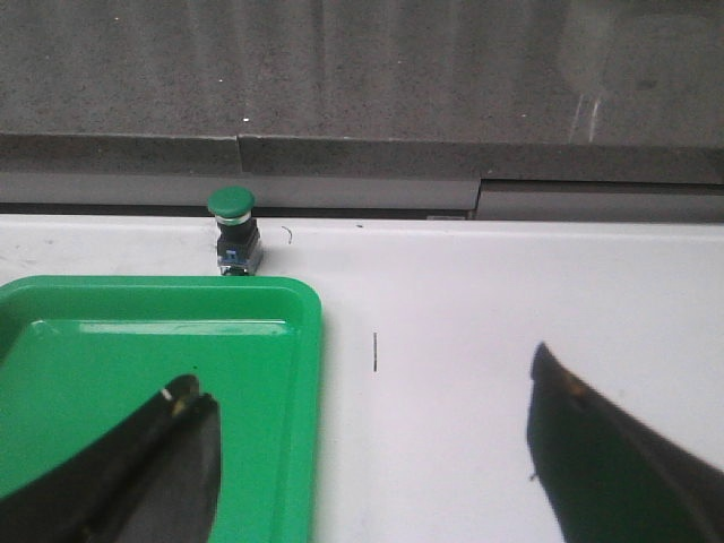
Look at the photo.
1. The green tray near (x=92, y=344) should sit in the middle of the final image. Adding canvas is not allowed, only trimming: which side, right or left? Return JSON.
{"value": "right"}
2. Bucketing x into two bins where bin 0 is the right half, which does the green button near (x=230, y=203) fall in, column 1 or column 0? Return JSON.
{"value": "column 1"}
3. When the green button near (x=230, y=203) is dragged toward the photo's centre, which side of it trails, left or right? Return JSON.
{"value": "left"}
